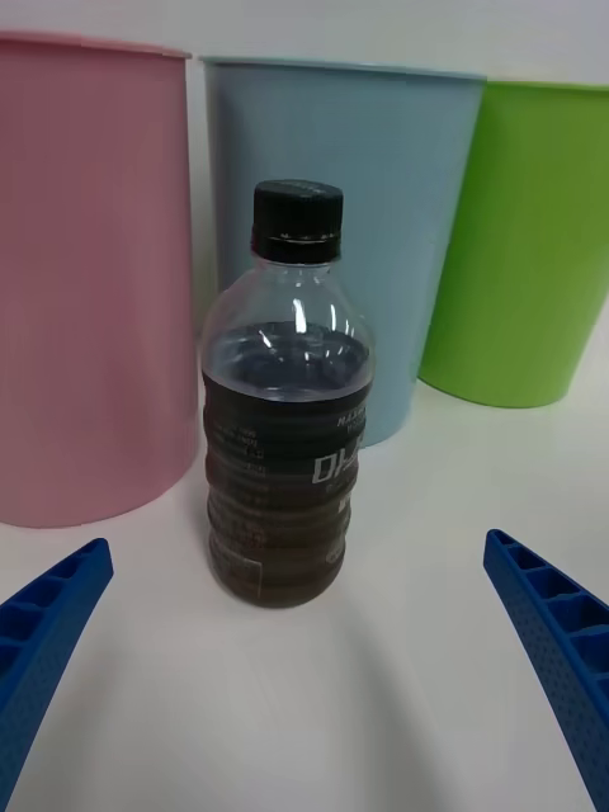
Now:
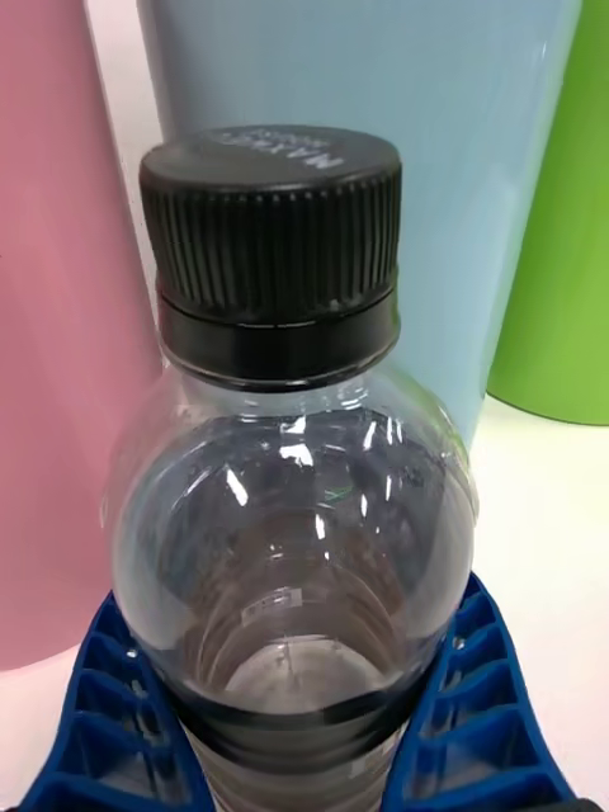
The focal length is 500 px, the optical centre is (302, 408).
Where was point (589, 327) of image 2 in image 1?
[487, 329]
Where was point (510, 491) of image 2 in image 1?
[427, 440]
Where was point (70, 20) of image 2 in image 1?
[179, 107]
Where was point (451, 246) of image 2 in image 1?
[387, 256]
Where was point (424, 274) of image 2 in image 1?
[370, 272]
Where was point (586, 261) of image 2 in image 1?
[485, 282]
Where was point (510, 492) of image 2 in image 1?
[427, 440]
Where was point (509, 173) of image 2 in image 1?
[424, 215]
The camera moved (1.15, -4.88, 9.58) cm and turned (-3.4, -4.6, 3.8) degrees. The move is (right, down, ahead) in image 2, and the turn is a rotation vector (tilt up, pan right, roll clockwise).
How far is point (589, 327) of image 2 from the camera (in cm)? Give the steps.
Same point in image 1: (487, 329)
Lens distortion: small
Corrected for the turn = (487, 329) rotated by (3.4, 4.6, -3.8) degrees = (530, 281)
Shift in x = 530 - 589 = -59 px
Pixels from centre = 530 - 302 = 228 px
Depth = (focal length * move right - pixels from centre * move ahead) / shift = (500 * 1.15 - 228 * 9.58) / (-59) = (575 - 2184.24) / (-59) = -1609.24 / (-59) = 27.3 cm
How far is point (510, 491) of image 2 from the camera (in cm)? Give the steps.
Same point in image 1: (427, 440)
Lens distortion: small
Corrected for the turn = (427, 440) rotated by (3.4, 4.6, -3.8) degrees = (471, 401)
Shift in y = 401 - 491 = -90 px
Pixels from centre = 401 - 408 = -7 px
Depth = (focal length * move down - pixels from centre * move ahead) / shift = (500 * (-4.88) - (-7) * 9.58) / (-90) = (-2440 - (-67.06)) / (-90) = -2372.94 / (-90) = 26.4 cm
